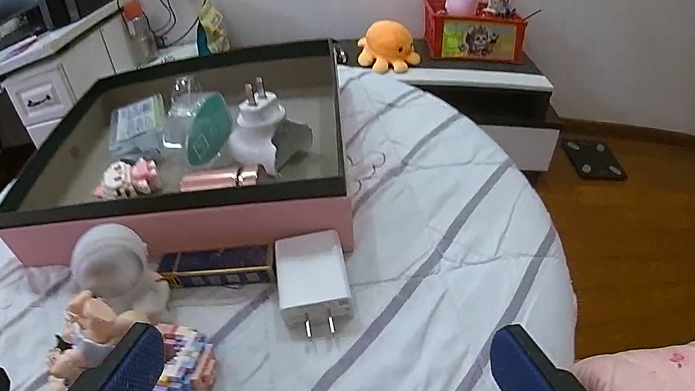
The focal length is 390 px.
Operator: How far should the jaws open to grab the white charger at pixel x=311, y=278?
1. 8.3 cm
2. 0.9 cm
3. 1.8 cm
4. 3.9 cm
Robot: 4.
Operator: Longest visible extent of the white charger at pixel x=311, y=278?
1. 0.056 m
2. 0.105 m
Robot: 1.
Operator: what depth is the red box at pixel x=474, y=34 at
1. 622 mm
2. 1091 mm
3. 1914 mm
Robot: 2.
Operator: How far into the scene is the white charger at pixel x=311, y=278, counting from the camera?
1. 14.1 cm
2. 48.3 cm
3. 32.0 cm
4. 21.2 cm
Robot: 4.
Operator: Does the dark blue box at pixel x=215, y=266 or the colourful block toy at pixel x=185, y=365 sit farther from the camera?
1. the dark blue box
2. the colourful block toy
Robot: 1.
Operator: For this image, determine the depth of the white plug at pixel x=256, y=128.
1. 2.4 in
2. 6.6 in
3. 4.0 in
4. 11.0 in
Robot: 4.
